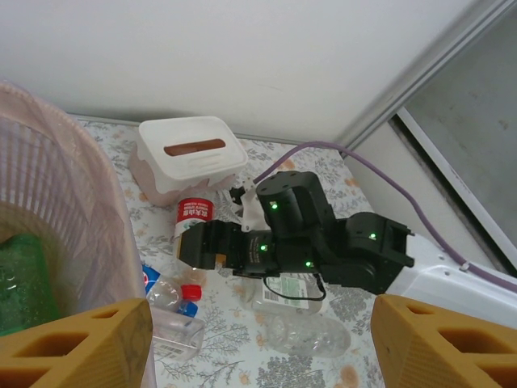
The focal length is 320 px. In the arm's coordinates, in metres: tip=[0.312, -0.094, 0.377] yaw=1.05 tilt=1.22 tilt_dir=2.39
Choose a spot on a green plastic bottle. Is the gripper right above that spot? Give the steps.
Green plastic bottle: pixel (24, 279)
Going straight down, the gripper lands: below the picture
Offset right in the picture ≈ -0.087 m
Offset up in the picture ≈ 0.069 m
Picture right, in the arm's axes = (cos(yaw), sin(yaw)) = (cos(1.05), sin(1.05)) = (0.498, 0.867)
Picture up, in the arm's axes = (-sin(yaw), cos(yaw)) = (-0.867, 0.498)
Move = offset right × picture right + offset up × picture up = -0.087 × (0.498, 0.867) + 0.069 × (-0.867, 0.498) = (-0.103, -0.041) m
Goal = tip + move = (0.312, -0.094) + (-0.103, -0.041) = (0.209, -0.135) m
Distance to move = √((-0.103)² + (-0.041)²) = 0.111 m
Lined up (within 0.02 m)? 0.111 ≥ 0.02, so no
